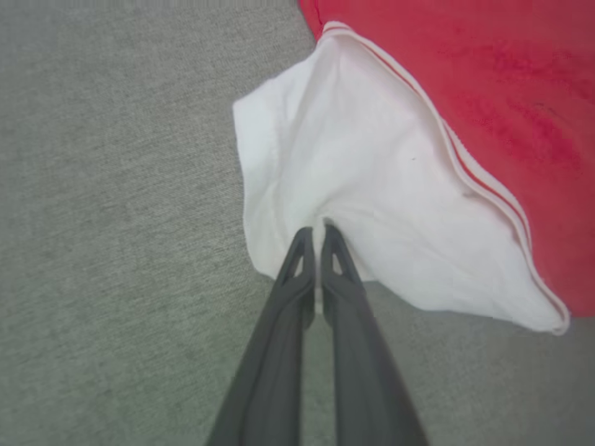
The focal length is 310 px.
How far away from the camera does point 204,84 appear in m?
0.149

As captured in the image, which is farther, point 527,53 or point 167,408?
point 527,53

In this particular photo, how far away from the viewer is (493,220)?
0.406 ft

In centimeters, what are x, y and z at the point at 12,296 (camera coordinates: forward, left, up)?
(12.9, 11.3, -2.9)

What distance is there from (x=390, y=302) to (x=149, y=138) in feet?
0.422

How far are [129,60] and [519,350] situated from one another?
0.228 metres

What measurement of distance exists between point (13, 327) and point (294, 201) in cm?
12.1

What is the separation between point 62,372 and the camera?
12.2cm

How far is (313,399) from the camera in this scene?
0.389 feet

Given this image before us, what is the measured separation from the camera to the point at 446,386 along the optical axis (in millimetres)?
119

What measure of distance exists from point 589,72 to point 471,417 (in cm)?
18.9

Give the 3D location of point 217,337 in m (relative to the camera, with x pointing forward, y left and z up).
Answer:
(0.123, 0.031, -0.045)

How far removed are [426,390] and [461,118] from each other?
4.92 inches

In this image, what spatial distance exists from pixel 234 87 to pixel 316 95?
4.1cm

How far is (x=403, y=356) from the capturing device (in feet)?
0.396

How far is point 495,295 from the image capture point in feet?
0.381

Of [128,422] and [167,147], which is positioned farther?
[167,147]

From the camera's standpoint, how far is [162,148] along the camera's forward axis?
141 millimetres

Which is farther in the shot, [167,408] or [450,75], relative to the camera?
[450,75]

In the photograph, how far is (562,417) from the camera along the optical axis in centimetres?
11.5

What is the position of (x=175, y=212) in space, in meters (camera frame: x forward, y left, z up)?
(0.134, 0.051, 0.005)
